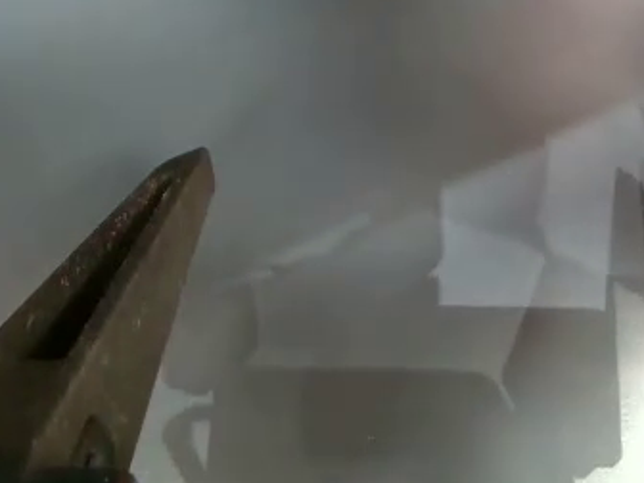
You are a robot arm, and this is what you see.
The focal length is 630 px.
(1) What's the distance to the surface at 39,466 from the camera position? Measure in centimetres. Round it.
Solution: About 7 cm.
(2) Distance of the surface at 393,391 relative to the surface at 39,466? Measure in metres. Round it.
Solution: About 0.09 m.
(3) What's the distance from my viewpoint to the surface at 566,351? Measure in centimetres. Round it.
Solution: About 15 cm.
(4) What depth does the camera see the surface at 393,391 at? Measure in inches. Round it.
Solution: About 6 in.
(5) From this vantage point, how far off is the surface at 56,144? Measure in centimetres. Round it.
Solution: About 17 cm.
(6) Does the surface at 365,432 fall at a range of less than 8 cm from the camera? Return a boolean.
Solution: False
